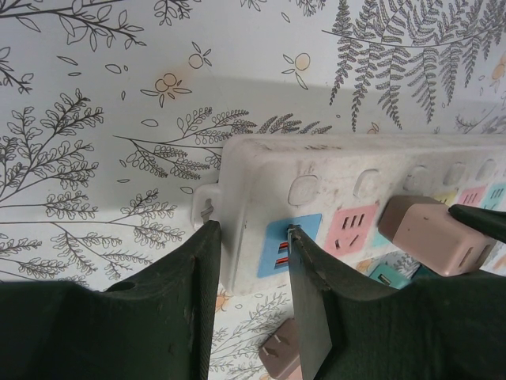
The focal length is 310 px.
Input: Suppose the plug @ 417,223 is dragged straight away from the blue outlet @ 274,253. Which way does it move in the camera's view, right or left?
Output: right
Input: Hauling the blue outlet @ 274,253 over to the plug @ 417,223, which side of the blue outlet @ 274,253 is the trailing side, right or left?
Output: left
